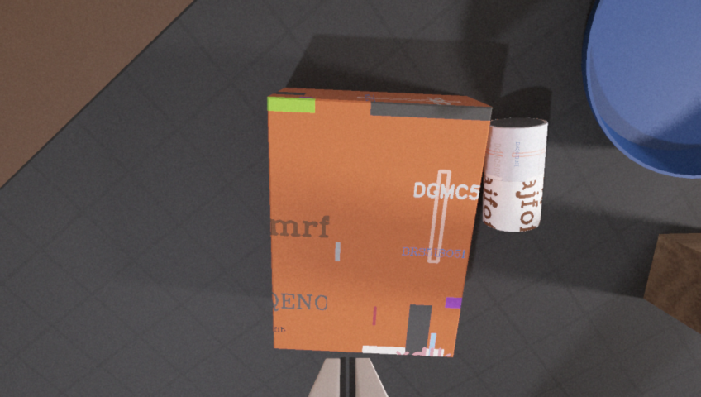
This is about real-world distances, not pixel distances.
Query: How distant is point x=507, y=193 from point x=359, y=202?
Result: Approx. 87 mm.
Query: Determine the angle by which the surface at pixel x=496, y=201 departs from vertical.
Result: Approx. 39 degrees.
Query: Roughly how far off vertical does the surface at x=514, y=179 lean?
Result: Approx. 73 degrees.
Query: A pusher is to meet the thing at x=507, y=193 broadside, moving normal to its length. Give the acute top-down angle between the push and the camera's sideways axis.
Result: Approx. 8 degrees.
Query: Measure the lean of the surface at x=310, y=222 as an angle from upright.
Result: Approx. 90 degrees.
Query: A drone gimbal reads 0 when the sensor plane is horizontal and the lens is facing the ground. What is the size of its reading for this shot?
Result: Approx. 20 degrees.
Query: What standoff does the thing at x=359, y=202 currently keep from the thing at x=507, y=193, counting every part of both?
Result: Approx. 9 mm.
